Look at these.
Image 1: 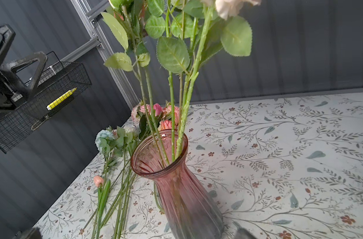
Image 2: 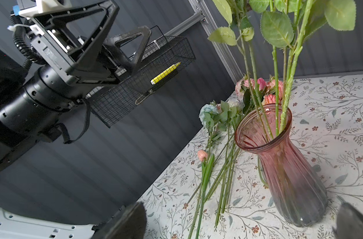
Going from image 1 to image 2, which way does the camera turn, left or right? Left.
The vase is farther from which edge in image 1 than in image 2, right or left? Right.
